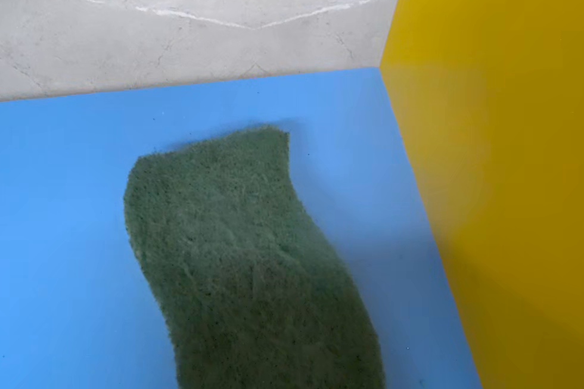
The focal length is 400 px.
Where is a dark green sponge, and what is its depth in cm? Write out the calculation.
Pixel: (255, 298)
Edge pixels: (161, 313), (344, 263)
Size in pixels = sqrt((344 - 161)^2 + (313 - 263)^2) = 190 px
True size: about 6.5 cm
Distance from the camera = focal length * true size / size in pixels = 400 * 6.5 / 190 = 13.7 cm
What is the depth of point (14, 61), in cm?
38.5
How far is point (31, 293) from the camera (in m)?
0.162
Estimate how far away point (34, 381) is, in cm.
14.8
